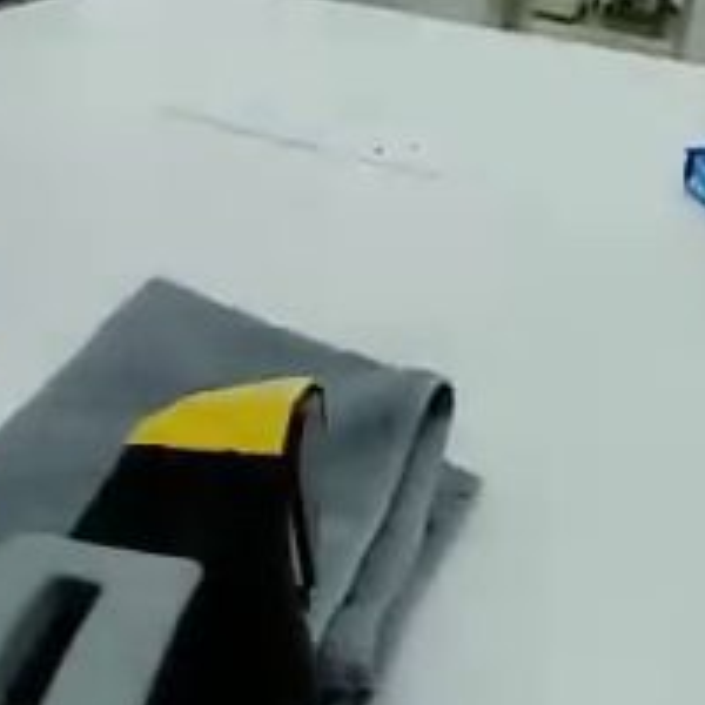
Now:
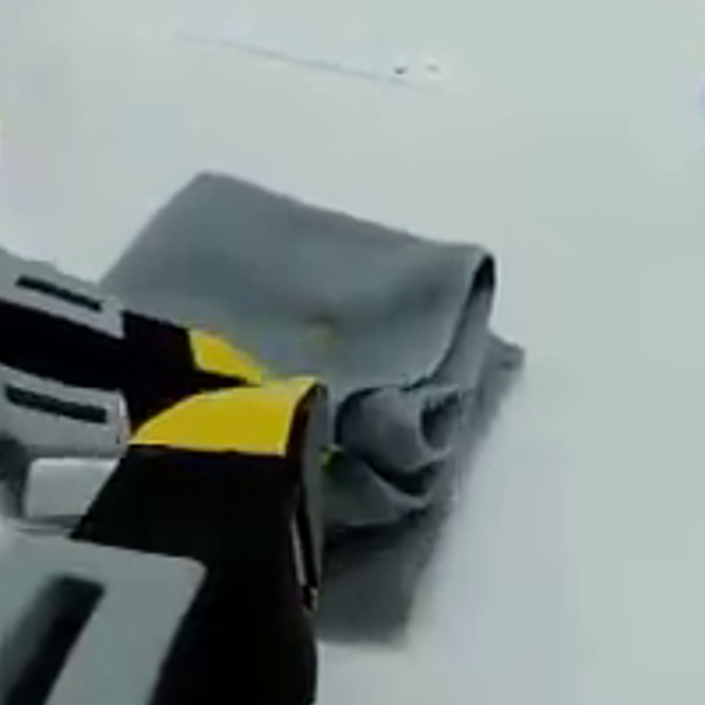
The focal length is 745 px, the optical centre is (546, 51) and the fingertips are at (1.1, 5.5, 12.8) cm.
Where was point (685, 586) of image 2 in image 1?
[656, 648]
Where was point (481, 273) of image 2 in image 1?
[436, 400]
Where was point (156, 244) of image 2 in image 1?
[101, 357]
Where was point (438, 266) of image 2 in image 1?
[393, 392]
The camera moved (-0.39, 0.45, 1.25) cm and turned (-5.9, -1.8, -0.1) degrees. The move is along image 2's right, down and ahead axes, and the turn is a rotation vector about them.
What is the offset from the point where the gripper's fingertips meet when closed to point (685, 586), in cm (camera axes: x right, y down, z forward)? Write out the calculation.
Same point in image 1: (656, 648)
Lens distortion: too large to triangulate
Estimated depth: about 21.5 cm
Right of the camera: about 5.0 cm
Down from the camera: about 19.3 cm
Offset = (right, down, depth) - fingertips = (5.0, 19.3, 21.5) - (1.1, 5.5, 12.8) = (3.9, 13.8, 8.7) cm
Between the fingers? no
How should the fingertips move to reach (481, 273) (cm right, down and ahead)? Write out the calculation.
Same point in image 1: (436, 400)
Lens distortion: too large to triangulate
Estimated depth: about 32.2 cm
Right of the camera: about -2.9 cm
Down from the camera: about 9.9 cm
Offset = (right, down, depth) - fingertips = (-2.9, 9.9, 32.2) - (1.1, 5.5, 12.8) = (-4.0, 4.4, 19.4) cm
Between the fingers? no
